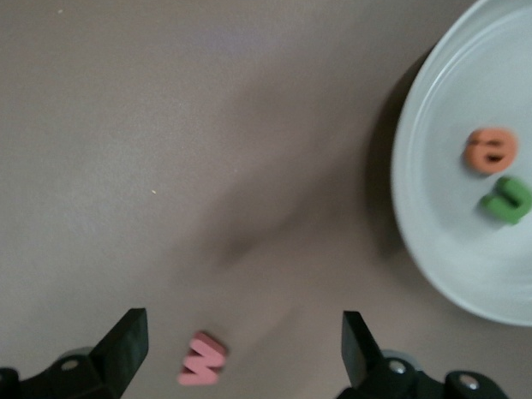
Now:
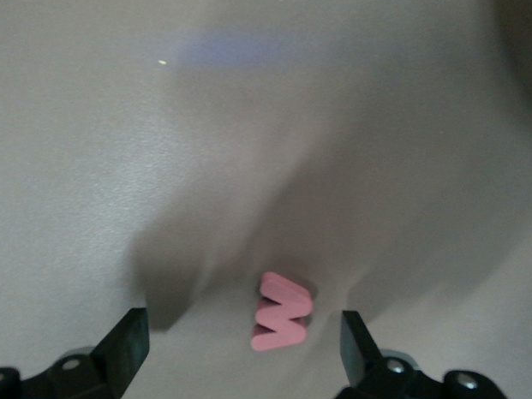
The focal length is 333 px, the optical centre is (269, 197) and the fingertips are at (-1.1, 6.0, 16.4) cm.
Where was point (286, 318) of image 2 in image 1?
[205, 366]
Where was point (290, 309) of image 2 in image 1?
[209, 360]
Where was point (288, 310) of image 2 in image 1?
[207, 361]
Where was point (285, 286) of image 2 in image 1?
[208, 345]
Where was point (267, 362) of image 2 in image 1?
[188, 393]
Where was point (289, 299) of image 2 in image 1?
[209, 354]
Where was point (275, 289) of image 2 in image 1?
[200, 346]
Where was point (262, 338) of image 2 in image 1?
[187, 377]
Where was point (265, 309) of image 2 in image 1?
[191, 358]
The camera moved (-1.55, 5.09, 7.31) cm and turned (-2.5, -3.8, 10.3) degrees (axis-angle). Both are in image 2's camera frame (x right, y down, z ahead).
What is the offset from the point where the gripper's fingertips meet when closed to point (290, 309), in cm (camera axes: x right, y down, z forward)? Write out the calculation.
Same point in image 1: (209, 360)
Lens distortion: small
Corrected for the turn = (209, 360) rotated by (2.5, 3.8, -10.3) degrees = (260, 347)
Shift in y = 347 - 309 = 38 px
Pixels from centre = 347 - 197 = 150 px
Depth = (focal length × move down - pixels from centre × move ahead) / shift = (333 × 5.09 - 150 × 7.31) / 38 = (1694.97 - 1096.5) / 38 = 598.47 / 38 = 15.7 cm
Right of the camera = (x - centre x) × depth / focal length = (290 - 269) × 15.7 / 333 = 1.0 cm
Down from the camera = (y - centre y) × depth / focal length = (309 - 197) × 15.7 / 333 = 5.3 cm
Offset = (right, down, depth) - fingertips = (1.0, 5.3, 15.7) - (-1.1, 6.0, 16.4) = (2.1, -0.7, -0.7) cm
Would the fingertips close on that exact spot? maybe
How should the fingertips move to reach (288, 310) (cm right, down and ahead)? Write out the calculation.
Same point in image 1: (207, 361)
Lens distortion: small
Corrected for the turn = (207, 361) rotated by (2.5, 3.8, -10.3) degrees = (259, 348)
Shift in y = 348 - 310 = 38 px
Pixels from centre = 348 - 197 = 151 px
Depth = (focal length × move down - pixels from centre × move ahead) / shift = (333 × 5.09 - 151 × 7.31) / 38 = (1694.97 - 1103.81) / 38 = 591.16 / 38 = 15.6 cm
Right of the camera = (x - centre x) × depth / focal length = (288 - 269) × 15.6 / 333 = 0.9 cm
Down from the camera = (y - centre y) × depth / focal length = (310 - 197) × 15.6 / 333 = 5.3 cm
Offset = (right, down, depth) - fingertips = (0.9, 5.3, 15.6) - (-1.1, 6.0, 16.4) = (2.0, -0.7, -0.8) cm
Would the fingertips close on that exact spot? yes
